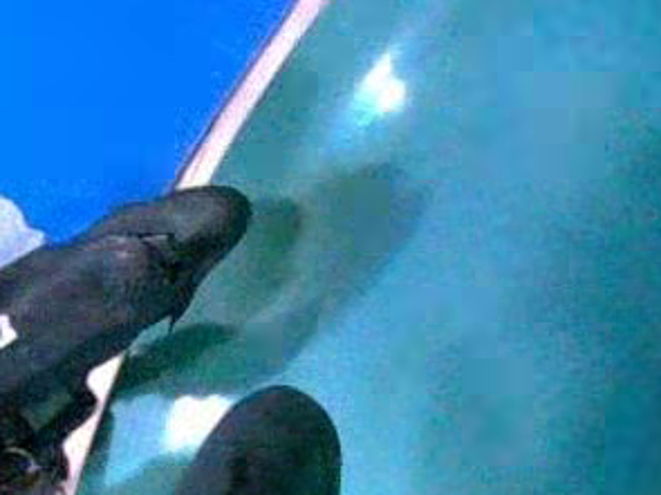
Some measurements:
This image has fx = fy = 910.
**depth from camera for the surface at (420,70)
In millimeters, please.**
It's 239 mm away.

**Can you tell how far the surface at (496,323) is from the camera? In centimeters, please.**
It's roughly 16.7 cm from the lens.

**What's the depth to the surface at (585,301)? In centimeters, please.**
The surface at (585,301) sits about 14.8 cm away.

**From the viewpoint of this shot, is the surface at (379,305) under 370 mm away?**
yes

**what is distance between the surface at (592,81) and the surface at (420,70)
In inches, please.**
Estimated: 2.8 in.

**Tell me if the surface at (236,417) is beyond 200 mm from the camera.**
no

